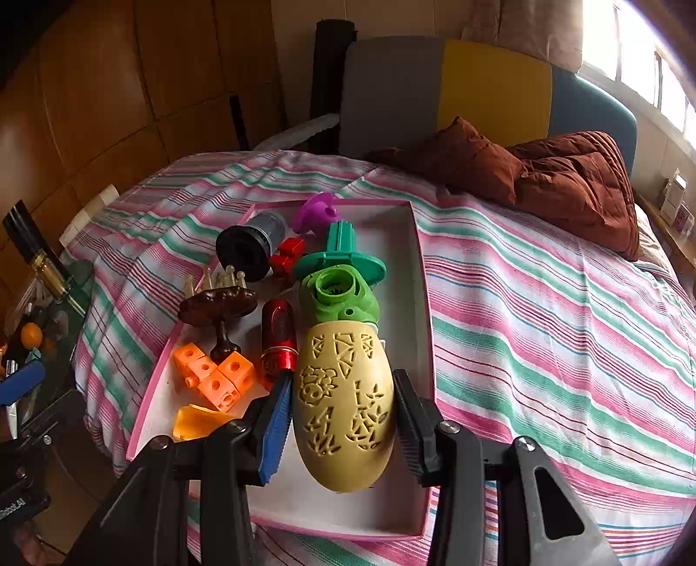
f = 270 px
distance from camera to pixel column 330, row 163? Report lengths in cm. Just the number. 43.2
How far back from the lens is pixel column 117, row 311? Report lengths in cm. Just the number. 23.0
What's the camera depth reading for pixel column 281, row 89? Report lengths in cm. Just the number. 106.5
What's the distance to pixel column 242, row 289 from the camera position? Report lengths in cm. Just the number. 18.2
